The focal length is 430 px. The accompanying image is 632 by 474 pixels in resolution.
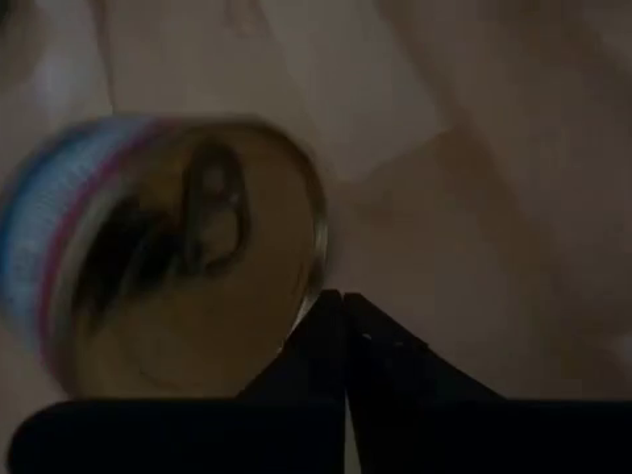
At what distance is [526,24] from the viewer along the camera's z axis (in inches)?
5.64

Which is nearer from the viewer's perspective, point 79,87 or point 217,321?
point 217,321

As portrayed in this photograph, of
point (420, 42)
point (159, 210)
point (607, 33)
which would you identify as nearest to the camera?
point (159, 210)

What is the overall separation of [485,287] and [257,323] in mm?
68

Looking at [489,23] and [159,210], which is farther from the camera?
[489,23]

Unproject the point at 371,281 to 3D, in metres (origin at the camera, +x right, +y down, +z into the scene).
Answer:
(0.018, 0.014, 0.138)

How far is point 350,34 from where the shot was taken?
0.170m

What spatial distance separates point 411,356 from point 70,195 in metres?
0.080

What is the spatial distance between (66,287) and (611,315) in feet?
0.441

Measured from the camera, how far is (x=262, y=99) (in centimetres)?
17.8

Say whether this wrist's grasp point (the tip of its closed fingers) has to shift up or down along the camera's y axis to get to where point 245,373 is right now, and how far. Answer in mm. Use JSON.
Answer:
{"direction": "down", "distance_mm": 20}

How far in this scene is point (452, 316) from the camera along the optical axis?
12.5cm

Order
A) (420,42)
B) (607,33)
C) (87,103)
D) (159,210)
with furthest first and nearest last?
(87,103)
(420,42)
(607,33)
(159,210)

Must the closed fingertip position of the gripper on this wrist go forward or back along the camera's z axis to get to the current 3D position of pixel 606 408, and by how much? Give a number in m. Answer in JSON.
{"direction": "back", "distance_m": 0.073}

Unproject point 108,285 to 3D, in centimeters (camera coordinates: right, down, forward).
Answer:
(-4.9, 1.1, 10.1)

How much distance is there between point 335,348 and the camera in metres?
0.073

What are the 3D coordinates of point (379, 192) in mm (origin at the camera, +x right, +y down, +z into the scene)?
(22, -15, 146)

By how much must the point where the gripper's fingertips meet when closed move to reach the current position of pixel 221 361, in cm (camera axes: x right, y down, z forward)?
(-3.6, 1.5, 1.1)

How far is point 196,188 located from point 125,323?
39 mm

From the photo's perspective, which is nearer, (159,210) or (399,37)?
(159,210)

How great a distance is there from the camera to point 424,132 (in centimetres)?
14.6

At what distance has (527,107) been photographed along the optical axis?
135 mm

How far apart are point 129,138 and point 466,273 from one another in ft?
0.326

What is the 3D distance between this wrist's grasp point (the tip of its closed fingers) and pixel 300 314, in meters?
0.032

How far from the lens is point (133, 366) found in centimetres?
10.6

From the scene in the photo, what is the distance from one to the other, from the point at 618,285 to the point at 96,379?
13.5 centimetres

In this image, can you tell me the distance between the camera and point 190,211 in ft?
0.370
